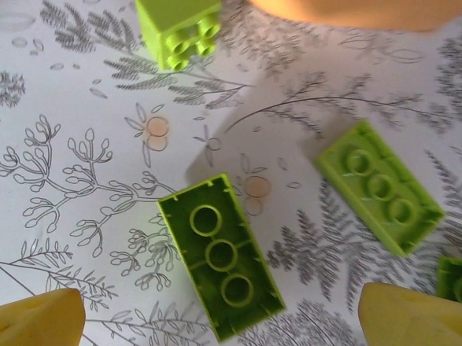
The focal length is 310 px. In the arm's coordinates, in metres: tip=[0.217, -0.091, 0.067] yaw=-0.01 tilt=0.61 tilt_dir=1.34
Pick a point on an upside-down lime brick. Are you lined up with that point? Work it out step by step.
Upside-down lime brick: at (220, 255)
Going straight down, the gripper lands at: (206, 281)
Error right in the picture ≈ 0.006 m
Error up in the picture ≈ 0.011 m
Picture right, in the arm's axes = (cos(yaw), sin(yaw)) = (cos(-0.01), sin(-0.01)) = (1.000, -0.010)
Picture up, in the arm's axes = (-sin(yaw), cos(yaw)) = (0.010, 1.000)
Move = error right × picture right + error up × picture up = 0.006 × (1.000, -0.010) + 0.011 × (0.010, 1.000) = (0.006, 0.011) m
Target = tip + move = (0.217, -0.091) + (0.006, 0.011) = (0.223, -0.080) m
Length of the move = √(0.006² + 0.011²) = 0.013 m
Lined up (within 0.02 m)? 0.013 < 0.02, so yes
